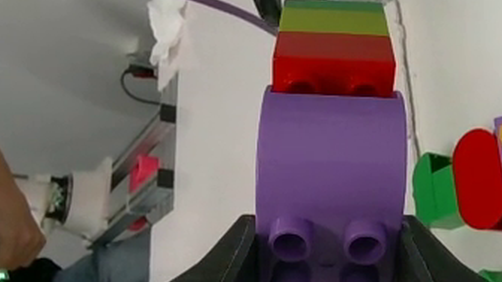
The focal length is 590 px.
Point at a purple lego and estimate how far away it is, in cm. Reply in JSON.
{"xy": [332, 152], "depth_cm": 12.3}
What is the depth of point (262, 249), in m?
0.129
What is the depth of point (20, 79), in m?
1.453
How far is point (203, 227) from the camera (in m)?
0.754
